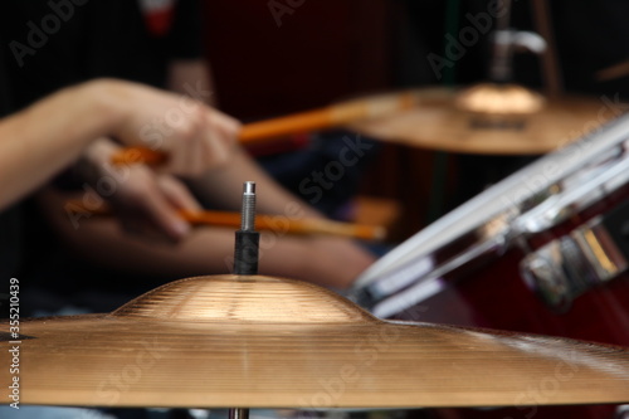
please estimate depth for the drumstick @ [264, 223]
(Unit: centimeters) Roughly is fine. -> Close to 185 cm.
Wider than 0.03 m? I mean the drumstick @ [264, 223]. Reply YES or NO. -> NO.
